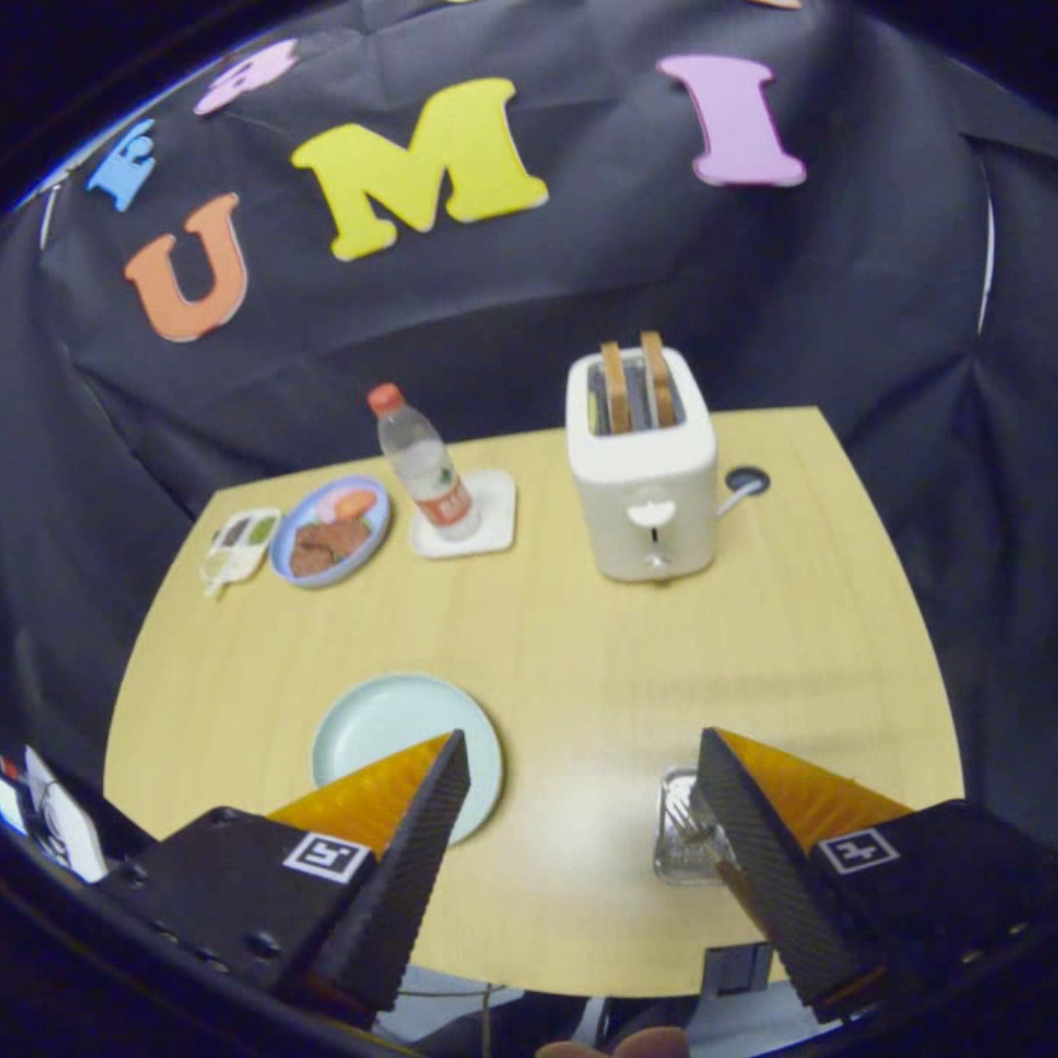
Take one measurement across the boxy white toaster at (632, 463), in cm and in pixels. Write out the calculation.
Real size ≈ 11.5 cm
Edges: (575, 479), (717, 442)
Size in pixels = √((717 - 575)² + (479 - 442)²) = 147 px
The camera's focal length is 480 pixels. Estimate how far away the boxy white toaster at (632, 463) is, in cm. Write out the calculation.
Distance from the camera = focal length · real size / size in pixels = 480 · 11.5 / 147 = 37.6 cm
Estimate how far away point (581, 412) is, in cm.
41.2
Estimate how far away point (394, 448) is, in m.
0.436
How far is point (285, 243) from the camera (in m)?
0.474
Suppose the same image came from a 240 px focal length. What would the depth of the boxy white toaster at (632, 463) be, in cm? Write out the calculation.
Distance from the camera = focal length · real size / size in pixels = 240 · 11.5 / 147 = 18.8 cm
